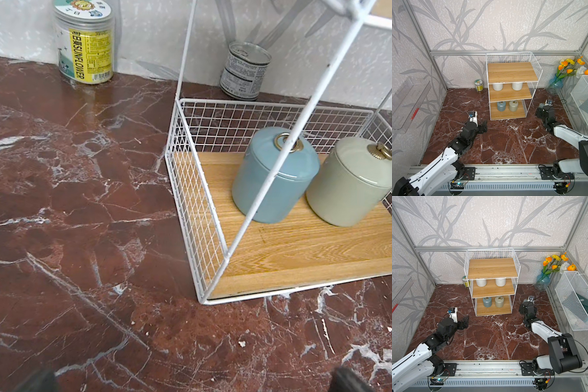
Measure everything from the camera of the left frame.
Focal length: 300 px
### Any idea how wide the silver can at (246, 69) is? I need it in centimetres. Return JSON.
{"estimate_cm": 6.6}

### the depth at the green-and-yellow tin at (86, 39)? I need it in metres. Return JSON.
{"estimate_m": 0.406}

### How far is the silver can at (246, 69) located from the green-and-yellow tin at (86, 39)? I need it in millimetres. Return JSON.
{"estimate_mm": 247}

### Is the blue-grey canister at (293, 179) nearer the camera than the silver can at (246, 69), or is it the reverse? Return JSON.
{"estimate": "blue-grey canister"}

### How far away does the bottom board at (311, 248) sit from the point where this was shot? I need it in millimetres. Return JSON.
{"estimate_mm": 345}

